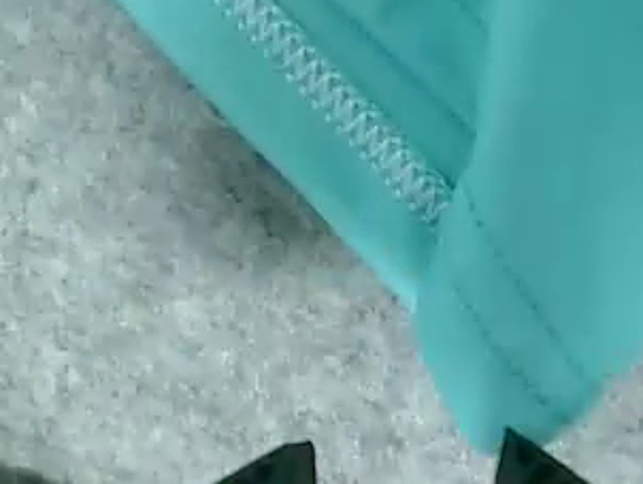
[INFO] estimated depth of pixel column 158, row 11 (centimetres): 15.5
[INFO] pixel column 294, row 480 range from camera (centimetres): 11.9
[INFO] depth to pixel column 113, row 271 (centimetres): 16.6
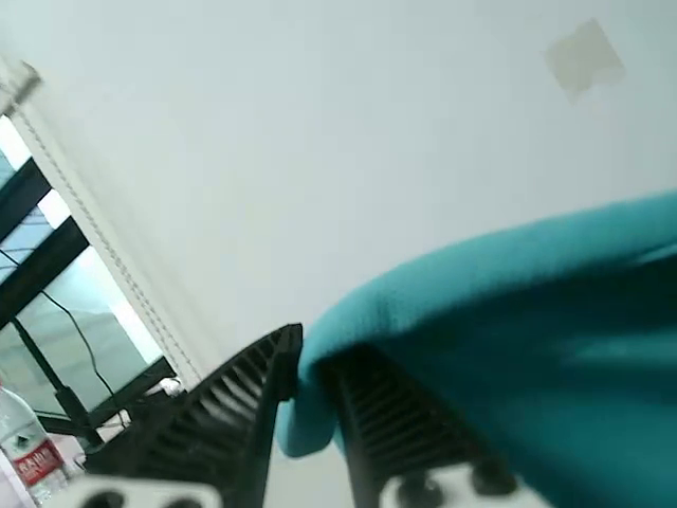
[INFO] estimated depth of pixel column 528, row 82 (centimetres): 51.4
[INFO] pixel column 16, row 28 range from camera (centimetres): 67.9
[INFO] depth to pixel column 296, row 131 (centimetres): 59.4
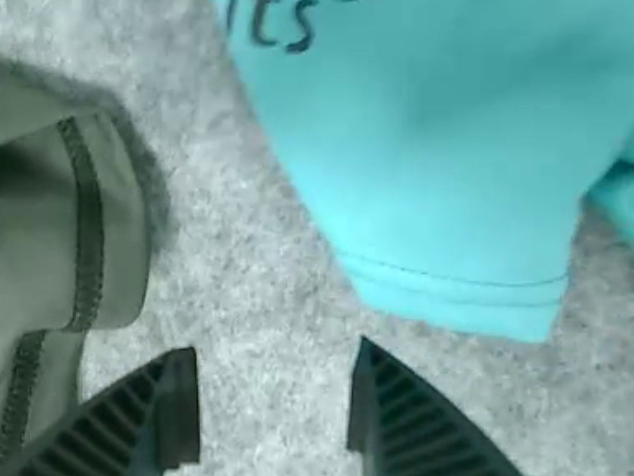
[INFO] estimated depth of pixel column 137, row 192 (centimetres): 18.1
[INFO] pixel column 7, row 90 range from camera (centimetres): 18.0
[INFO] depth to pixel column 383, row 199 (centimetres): 17.4
